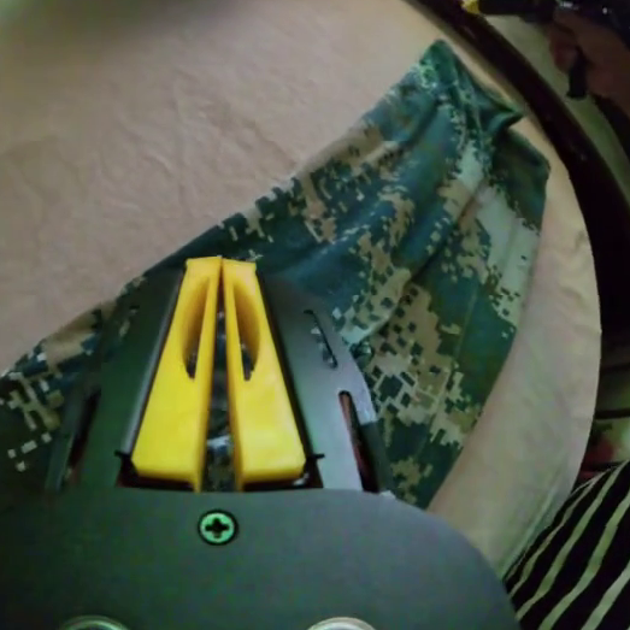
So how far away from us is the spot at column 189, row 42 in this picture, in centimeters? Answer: approx. 23.9 centimeters
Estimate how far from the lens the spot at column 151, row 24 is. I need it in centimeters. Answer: approx. 22.4 centimeters
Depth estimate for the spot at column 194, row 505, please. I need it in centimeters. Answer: approx. 5.0 centimeters
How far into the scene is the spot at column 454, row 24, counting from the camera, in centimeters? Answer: approx. 45.6 centimeters
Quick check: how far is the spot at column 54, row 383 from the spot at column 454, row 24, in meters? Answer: approx. 0.763 meters
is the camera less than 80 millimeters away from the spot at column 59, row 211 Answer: no
